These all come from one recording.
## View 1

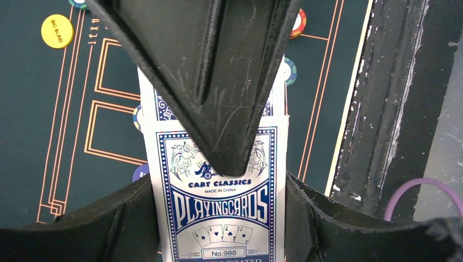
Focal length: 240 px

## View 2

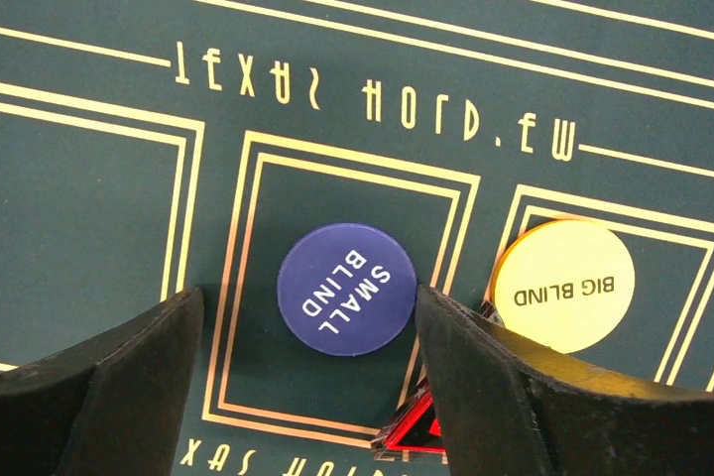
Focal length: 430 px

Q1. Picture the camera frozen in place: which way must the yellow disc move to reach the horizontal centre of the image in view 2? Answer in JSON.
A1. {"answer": "left"}

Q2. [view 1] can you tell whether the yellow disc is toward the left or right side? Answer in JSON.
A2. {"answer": "left"}

